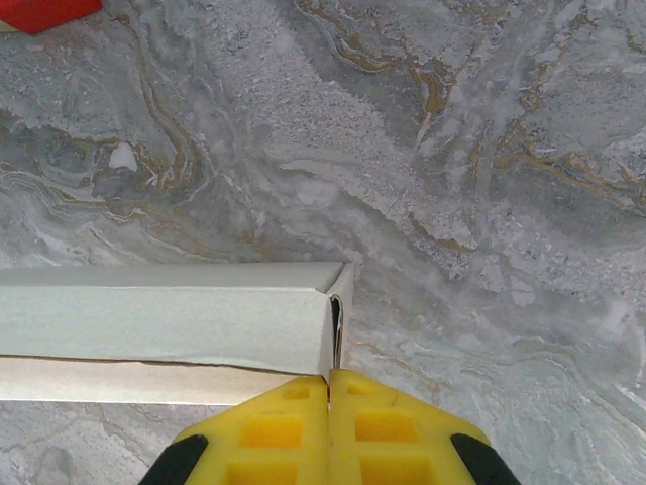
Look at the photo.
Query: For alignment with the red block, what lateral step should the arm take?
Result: The side-to-side move that centers the gripper on the red block is 192 mm to the left.
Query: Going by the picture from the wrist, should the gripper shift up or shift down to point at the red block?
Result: To point right at the red block, the image-frame shift for the gripper is up.
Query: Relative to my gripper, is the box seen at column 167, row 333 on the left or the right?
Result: To line up with the box, the gripper must shift left.
